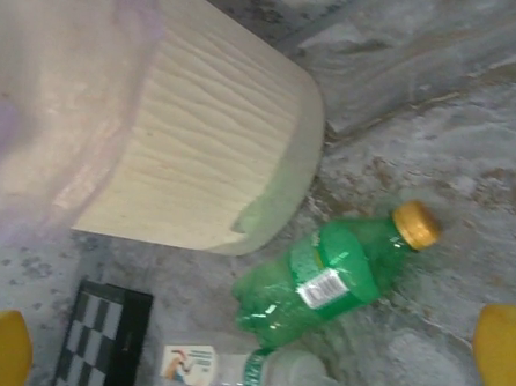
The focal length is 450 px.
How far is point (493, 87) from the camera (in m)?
0.302
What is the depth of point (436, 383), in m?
0.268
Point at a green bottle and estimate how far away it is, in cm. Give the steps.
Location: (337, 269)
Edge pixels: (316, 231), (354, 308)
Apparent size = √((354 - 316)² + (308 - 231)²) = 86 px
True size ≈ 5.6 cm
Distance = focal length · true size / apparent size = 450 · 5.6 / 86 = 29.3 cm
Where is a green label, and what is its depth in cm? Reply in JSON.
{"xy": [255, 362], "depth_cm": 33.1}
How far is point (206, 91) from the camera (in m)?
0.337
